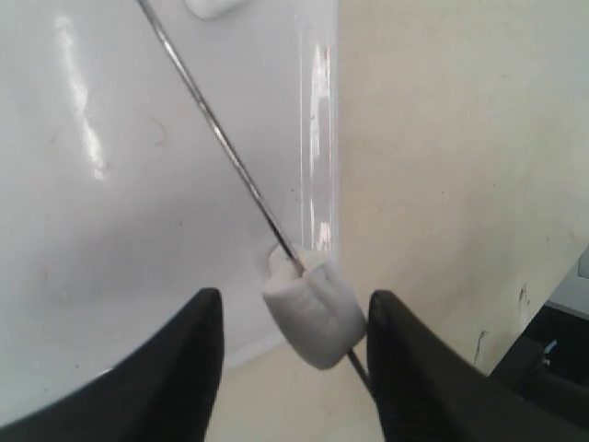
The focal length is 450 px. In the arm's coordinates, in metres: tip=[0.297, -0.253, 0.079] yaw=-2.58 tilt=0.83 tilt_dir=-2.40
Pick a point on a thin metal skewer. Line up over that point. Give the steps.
Thin metal skewer: at (285, 243)
Going straight down, the gripper lands at: (299, 321)
Offset right in the image ≈ 0.068 m (measured parallel to the ground, though from here the point appears left of the landing spot)
Offset up in the image ≈ -0.010 m (measured parallel to the ground, though from here the point appears above the landing spot)
Image right, in the arm's axes = (cos(yaw), sin(yaw)) = (cos(-2.58), sin(-2.58)) = (-0.846, -0.533)
Image up, in the arm's axes = (-sin(yaw), cos(yaw)) = (0.533, -0.846)
Move = offset right * image right + offset up * image up = 0.068 * (-0.846, -0.533) + (-0.010) * (0.533, -0.846) = (-0.063, -0.028) m
New position = tip + move = (0.297, -0.253) + (-0.063, -0.028) = (0.234, -0.281) m
Length of the move = sqrt((-0.063)^2 + (-0.028)^2) = 0.069 m
Lined up already (within 0.02 m)? 0.069 >= 0.02, so no
